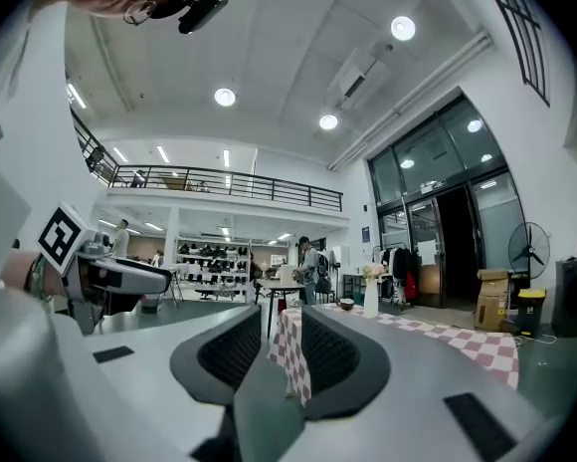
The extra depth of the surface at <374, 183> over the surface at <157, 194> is 1.36m.
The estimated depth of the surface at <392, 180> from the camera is 3.61m.
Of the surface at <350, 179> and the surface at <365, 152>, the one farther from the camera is the surface at <350, 179>.
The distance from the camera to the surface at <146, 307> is 1.90m.
